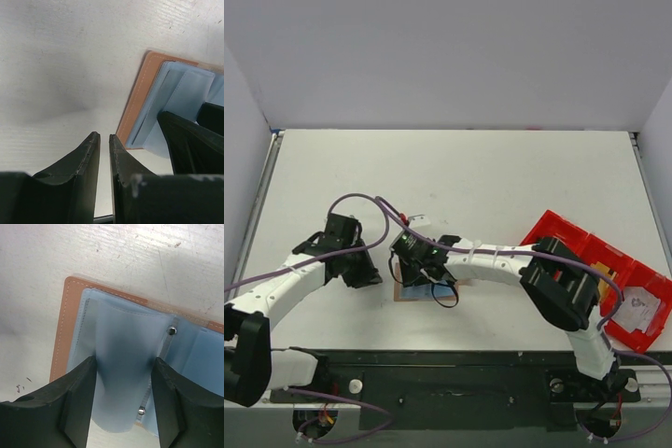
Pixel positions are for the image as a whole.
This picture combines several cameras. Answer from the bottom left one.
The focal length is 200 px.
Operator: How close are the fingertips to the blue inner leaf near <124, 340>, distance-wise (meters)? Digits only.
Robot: 0.020
